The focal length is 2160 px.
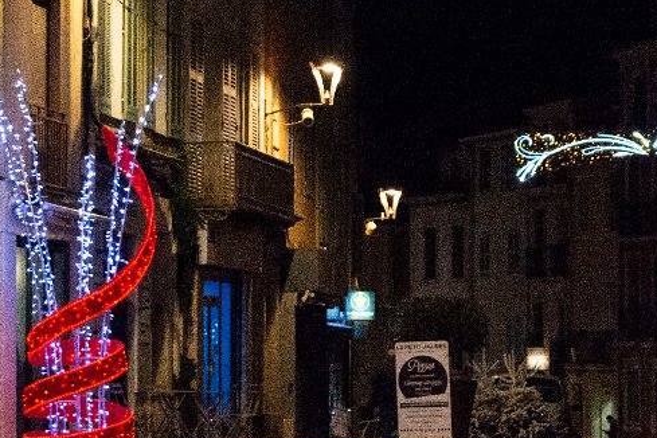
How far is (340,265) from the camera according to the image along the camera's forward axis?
158 ft

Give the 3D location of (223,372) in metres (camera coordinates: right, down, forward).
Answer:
(-1.83, 2.69, 37.91)

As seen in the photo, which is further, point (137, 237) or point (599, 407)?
point (599, 407)

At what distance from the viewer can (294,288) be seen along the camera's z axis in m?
42.7

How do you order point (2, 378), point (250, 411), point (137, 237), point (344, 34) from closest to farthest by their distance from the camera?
point (2, 378)
point (137, 237)
point (250, 411)
point (344, 34)

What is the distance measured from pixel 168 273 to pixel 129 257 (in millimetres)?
2214

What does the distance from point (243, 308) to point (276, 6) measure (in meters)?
6.18

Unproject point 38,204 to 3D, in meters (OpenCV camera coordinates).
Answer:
(-3.58, -0.17, 26.61)

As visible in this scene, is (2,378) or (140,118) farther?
(140,118)

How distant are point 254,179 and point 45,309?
9.73 m

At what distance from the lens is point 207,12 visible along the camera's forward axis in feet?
118

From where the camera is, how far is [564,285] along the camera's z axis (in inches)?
3118

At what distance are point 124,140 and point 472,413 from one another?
788cm

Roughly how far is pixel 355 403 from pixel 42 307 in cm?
2454

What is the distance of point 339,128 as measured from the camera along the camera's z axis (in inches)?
1906

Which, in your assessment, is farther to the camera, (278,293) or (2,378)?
(278,293)

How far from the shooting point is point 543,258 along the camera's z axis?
262 feet

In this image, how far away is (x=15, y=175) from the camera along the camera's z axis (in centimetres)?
2604

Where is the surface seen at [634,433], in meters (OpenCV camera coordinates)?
(9.89, 6.92, 70.77)

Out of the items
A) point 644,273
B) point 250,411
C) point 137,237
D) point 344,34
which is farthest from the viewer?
point 644,273

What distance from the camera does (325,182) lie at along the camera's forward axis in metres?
47.4

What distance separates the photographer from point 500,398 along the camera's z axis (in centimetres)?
3404

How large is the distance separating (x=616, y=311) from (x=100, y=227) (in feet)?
156
